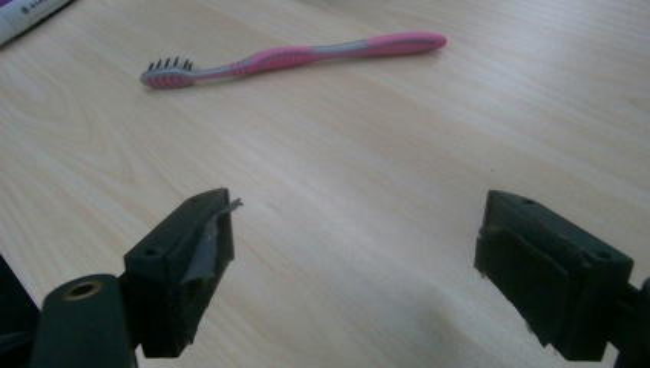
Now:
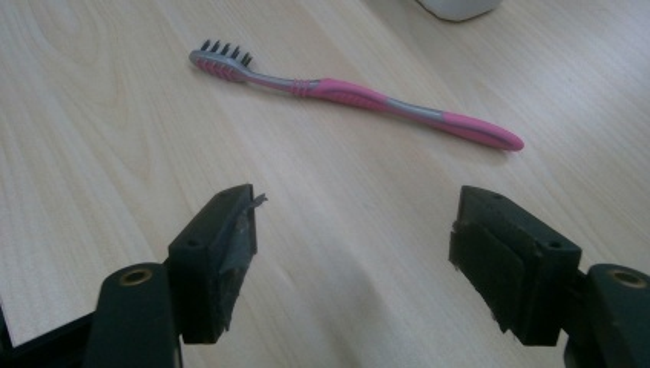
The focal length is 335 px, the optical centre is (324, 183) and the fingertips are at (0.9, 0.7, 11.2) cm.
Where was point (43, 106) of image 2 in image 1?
[35, 160]
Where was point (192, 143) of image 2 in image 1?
[164, 143]
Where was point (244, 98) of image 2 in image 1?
[196, 95]
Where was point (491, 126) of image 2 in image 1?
[408, 34]
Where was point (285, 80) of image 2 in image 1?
[224, 67]
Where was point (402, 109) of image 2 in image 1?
[329, 51]
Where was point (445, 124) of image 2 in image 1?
[370, 49]
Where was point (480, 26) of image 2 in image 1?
out of view
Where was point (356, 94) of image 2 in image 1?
[285, 54]
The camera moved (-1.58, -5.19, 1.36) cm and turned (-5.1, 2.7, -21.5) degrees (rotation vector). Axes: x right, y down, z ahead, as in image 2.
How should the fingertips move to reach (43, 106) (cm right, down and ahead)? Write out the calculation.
In image 1: (35, 160)
Lens distortion: small
Without the rotation = (35, 160) rotated by (5.1, -2.7, 21.5) degrees = (35, 14)
Parallax in y = 14 - 106 = -92 px
Pixels from centre = 14 - 183 = -169 px
Depth = (focal length * move down - pixels from centre * move ahead) / parallax = (335 * (-5.19) - (-169) * 1.36) / (-92) = (-1738.65 - (-229.84)) / (-92) = -1508.81 / (-92) = 16.4 cm
Right of the camera = (x - centre x) * depth / focal length = (43 - 324) * 16.4 / 335 = -13.8 cm
Down from the camera = (y - centre y) * depth / focal length = (106 - 183) * 16.4 / 335 = -3.8 cm
Offset = (right, down, depth) - fingertips = (-13.8, -3.8, 16.4) - (0.9, 0.7, 11.2) = (-14.7, -4.5, 5.2) cm
Between the fingers? no
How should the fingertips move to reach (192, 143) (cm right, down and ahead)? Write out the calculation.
In image 1: (164, 143)
Lens distortion: small
Without the rotation = (164, 143) rotated by (5.1, -2.7, 21.5) degrees = (174, 50)
Parallax in y = 50 - 143 = -93 px
Pixels from centre = 50 - 183 = -133 px
Depth = (focal length * move down - pixels from centre * move ahead) / parallax = (335 * (-5.19) - (-133) * 1.36) / (-93) = (-1738.65 - (-180.88)) / (-93) = -1557.77 / (-93) = 16.8 cm
Right of the camera = (x - centre x) * depth / focal length = (192 - 324) * 16.8 / 335 = -6.6 cm
Down from the camera = (y - centre y) * depth / focal length = (143 - 183) * 16.8 / 335 = -2.0 cm
Offset = (right, down, depth) - fingertips = (-6.6, -2.0, 16.8) - (0.9, 0.7, 11.2) = (-7.5, -2.7, 5.6) cm
Between the fingers? no
